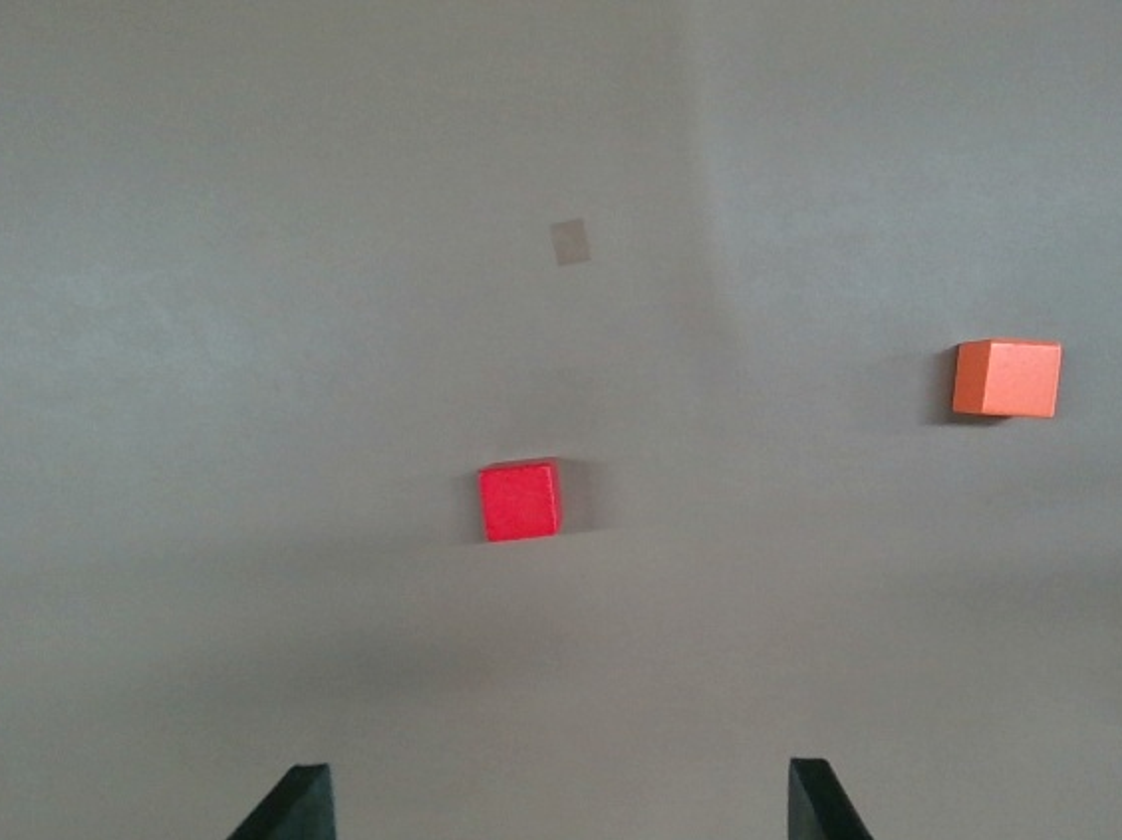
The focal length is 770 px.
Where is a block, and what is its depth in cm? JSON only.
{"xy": [1007, 376], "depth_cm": 50.5}
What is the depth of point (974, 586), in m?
0.572
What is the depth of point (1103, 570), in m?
0.570
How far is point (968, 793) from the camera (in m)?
0.593
